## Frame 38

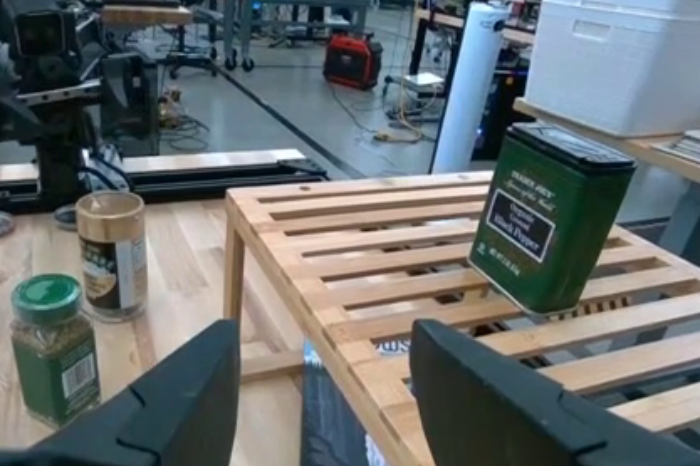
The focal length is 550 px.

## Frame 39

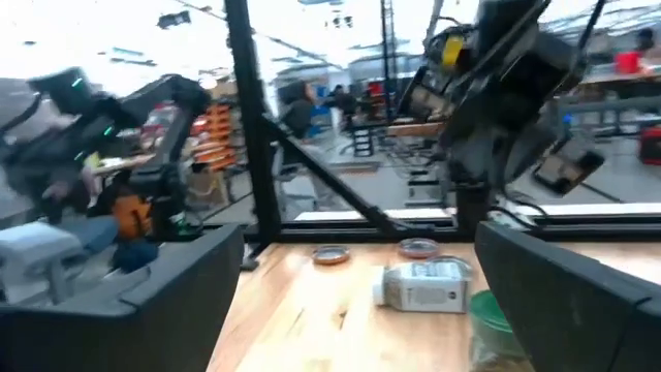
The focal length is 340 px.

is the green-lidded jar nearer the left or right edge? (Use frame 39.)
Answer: Right
